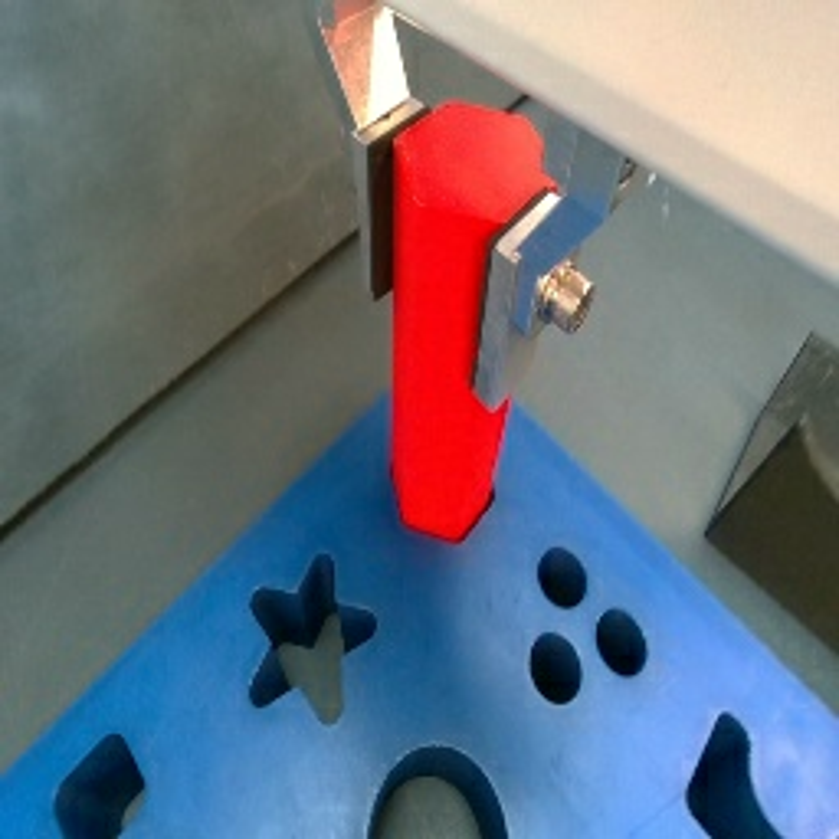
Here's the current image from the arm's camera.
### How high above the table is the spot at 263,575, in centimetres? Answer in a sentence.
Relative to the table, the height of the spot at 263,575 is 4.8 centimeters.

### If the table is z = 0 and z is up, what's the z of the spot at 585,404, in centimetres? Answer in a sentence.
The spot at 585,404 is 0.0 centimeters above the table.

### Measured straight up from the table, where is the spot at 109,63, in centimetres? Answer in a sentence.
Relative to the table, the height of the spot at 109,63 is 9.3 centimeters.

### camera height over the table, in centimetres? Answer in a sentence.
The lens's height over the table is 22.8 centimeters.

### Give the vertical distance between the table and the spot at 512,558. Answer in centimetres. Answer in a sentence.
Relative to the table, the height of the spot at 512,558 is 4.9 centimeters.

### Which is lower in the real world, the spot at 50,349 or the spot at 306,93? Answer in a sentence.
The one that's lower is the spot at 50,349.

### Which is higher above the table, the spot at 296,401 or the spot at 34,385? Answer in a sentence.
Of the spot at 296,401 and the spot at 34,385, the spot at 34,385 is higher.

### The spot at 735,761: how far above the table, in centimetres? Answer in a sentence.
The spot at 735,761 is 4.1 centimeters above the table.

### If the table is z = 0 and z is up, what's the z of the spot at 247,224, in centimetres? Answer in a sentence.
Measured up from the table, the spot at 247,224 is at 3.2 centimeters.

